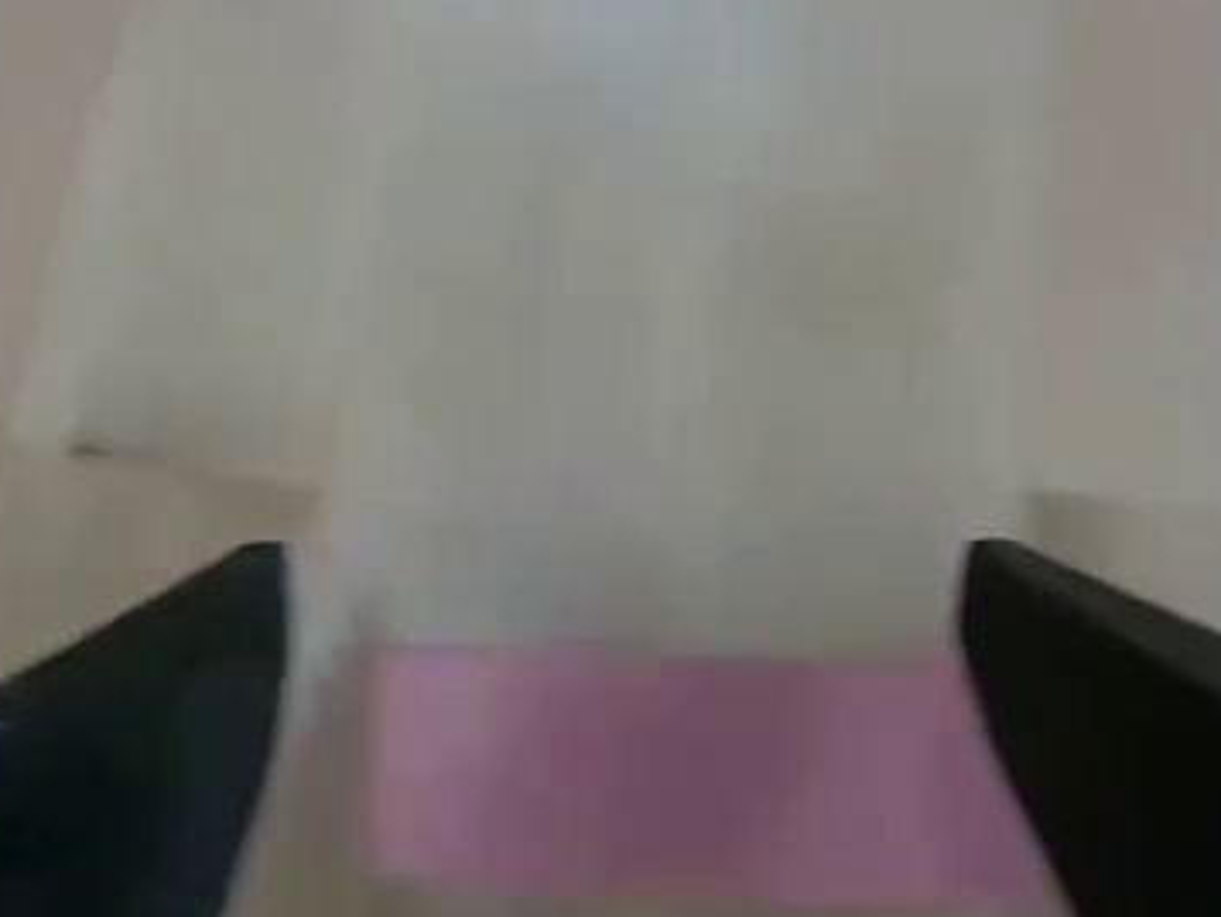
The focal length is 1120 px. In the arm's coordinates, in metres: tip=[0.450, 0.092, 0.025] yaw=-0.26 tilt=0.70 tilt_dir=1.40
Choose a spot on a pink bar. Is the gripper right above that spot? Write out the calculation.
Pink bar: pixel (696, 778)
Where the gripper would land: (649, 642)
Offset right in the image ≈ 0.005 m
Offset up in the image ≈ -0.016 m
Image right, in the arm's axes = (cos(yaw), sin(yaw)) = (cos(-0.26), sin(-0.26)) = (0.966, -0.257)
Image up, in the arm's axes = (-sin(yaw), cos(yaw)) = (0.257, 0.966)
Move = offset right * image right + offset up * image up = 0.005 * (0.966, -0.257) + (-0.016) * (0.257, 0.966) = (0.001, -0.017) m
Goal = tip + move = (0.450, 0.092) + (0.001, -0.017) = (0.451, 0.075) m
Distance to move = sqrt(0.001^2 + (-0.017)^2) = 0.017 m
Lined up (within 0.02 m)? 0.017 < 0.02, so yes
